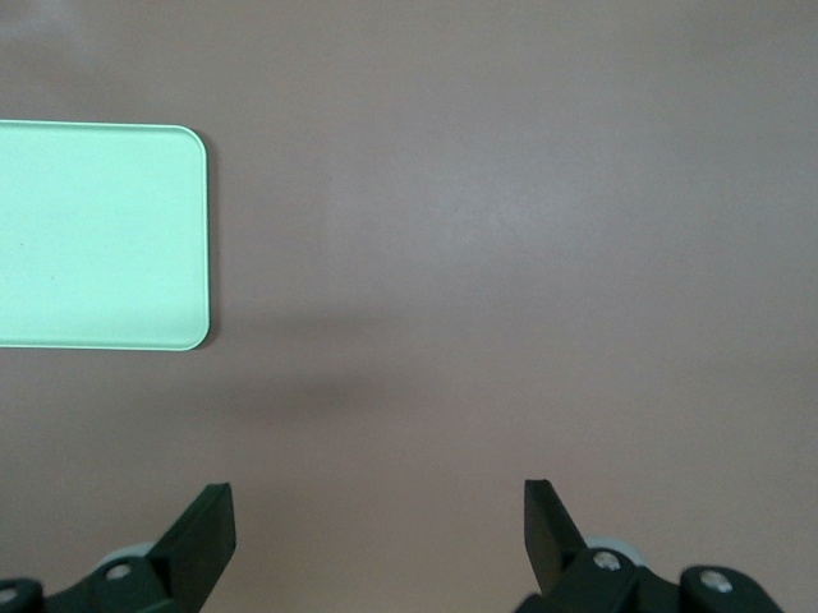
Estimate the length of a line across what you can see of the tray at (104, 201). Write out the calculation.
Real size ≈ 26.6 cm
Edge pixels: (104, 124), (104, 348)
Apparent size = 348 - 124 = 224 px
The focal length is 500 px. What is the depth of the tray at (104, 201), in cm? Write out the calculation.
Depth = focal length * real size / apparent size = 500 * 26.6 / 224 = 59.4 cm
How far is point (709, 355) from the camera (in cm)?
61.7
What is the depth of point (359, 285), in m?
0.602
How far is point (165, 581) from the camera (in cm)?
11.1
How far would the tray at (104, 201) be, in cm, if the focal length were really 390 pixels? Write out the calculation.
Depth = focal length * real size / apparent size = 390 * 26.6 / 224 = 46.3 cm
